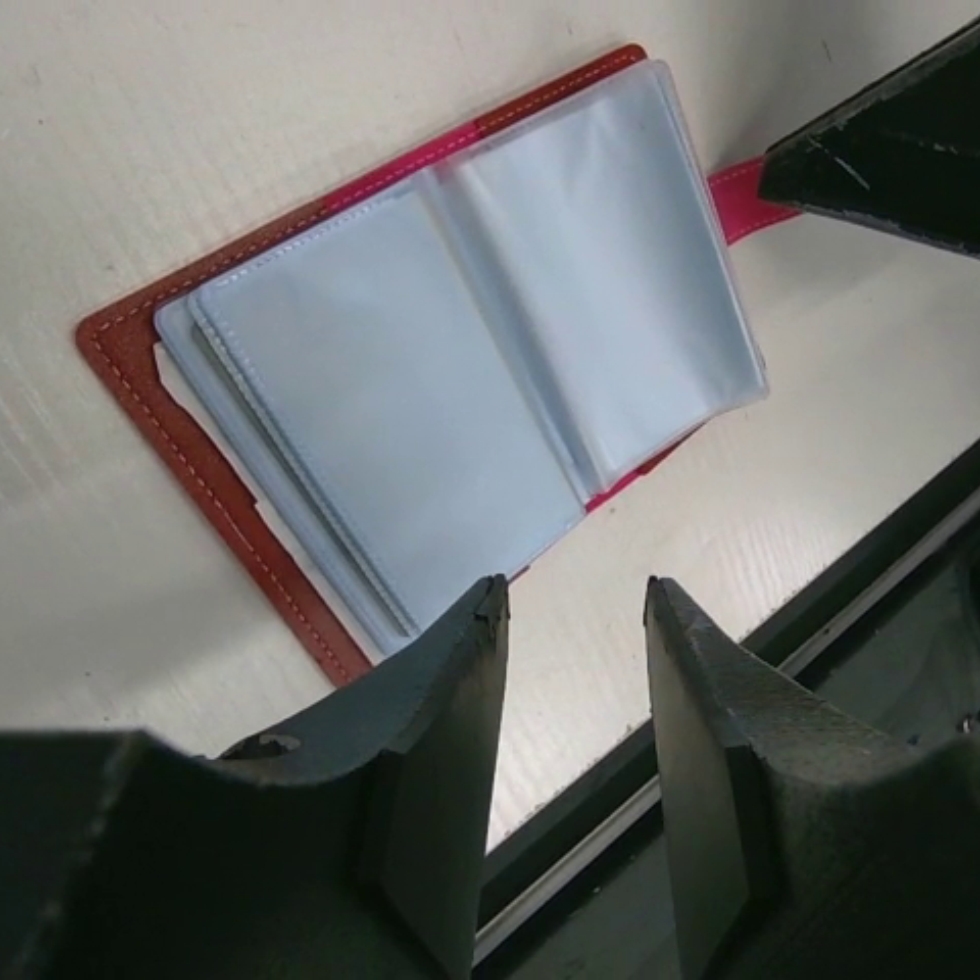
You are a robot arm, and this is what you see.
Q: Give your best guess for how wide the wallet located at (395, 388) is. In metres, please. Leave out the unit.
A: 0.097
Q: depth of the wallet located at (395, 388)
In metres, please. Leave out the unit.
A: 0.182
